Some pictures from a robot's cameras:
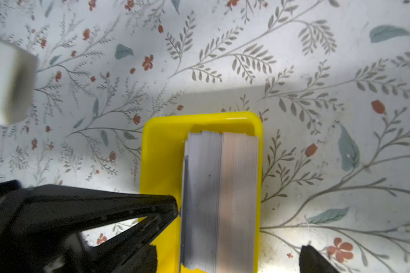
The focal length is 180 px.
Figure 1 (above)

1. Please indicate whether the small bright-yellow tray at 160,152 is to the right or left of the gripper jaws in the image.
Left.
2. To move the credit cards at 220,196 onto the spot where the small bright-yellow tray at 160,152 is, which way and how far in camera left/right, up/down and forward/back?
5.3cm left, then 2.6cm up, then 4.1cm forward.
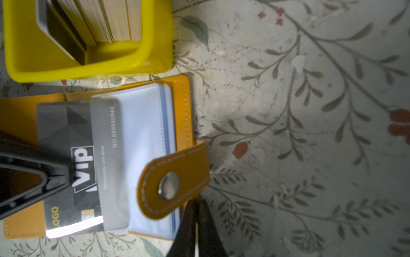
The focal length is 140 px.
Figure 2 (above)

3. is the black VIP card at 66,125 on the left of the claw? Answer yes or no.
Yes.
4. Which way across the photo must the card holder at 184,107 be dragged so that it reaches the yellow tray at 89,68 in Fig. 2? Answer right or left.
Left.
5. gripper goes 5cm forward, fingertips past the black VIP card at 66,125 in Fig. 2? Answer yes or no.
Yes.
